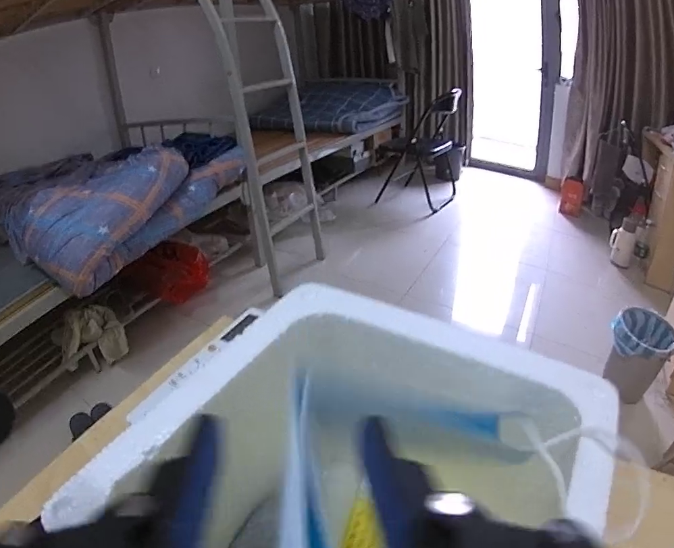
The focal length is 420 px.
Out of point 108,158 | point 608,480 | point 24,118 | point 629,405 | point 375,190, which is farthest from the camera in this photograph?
point 375,190

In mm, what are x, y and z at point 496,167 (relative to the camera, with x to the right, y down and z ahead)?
(1345, -913, 3237)

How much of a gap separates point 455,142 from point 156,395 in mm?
2955

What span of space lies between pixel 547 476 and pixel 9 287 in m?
1.474

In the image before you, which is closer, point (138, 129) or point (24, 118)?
point (24, 118)

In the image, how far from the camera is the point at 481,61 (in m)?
2.926

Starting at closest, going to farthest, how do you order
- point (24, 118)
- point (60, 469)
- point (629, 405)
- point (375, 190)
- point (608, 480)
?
point (608, 480), point (60, 469), point (629, 405), point (24, 118), point (375, 190)

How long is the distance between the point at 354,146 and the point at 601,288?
182.6 centimetres

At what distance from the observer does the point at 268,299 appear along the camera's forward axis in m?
1.747

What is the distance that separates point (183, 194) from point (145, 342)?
606 millimetres

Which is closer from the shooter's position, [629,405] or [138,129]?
[629,405]

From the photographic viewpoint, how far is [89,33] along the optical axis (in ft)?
5.561

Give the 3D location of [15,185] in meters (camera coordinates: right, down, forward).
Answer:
(-1.415, -0.449, 1.417)

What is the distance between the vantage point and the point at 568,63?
2539 mm

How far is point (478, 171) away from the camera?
3.241 metres

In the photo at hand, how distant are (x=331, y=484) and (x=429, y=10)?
11.276ft

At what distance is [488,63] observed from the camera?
9.502ft

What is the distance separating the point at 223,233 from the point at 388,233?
0.885m

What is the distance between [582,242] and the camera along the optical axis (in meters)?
2.207

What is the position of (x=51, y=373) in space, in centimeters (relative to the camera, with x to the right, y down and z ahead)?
(-104.5, 34.5, 123.0)

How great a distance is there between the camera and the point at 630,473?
10.07 inches

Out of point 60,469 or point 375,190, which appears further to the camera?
point 375,190

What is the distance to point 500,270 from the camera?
6.332 feet
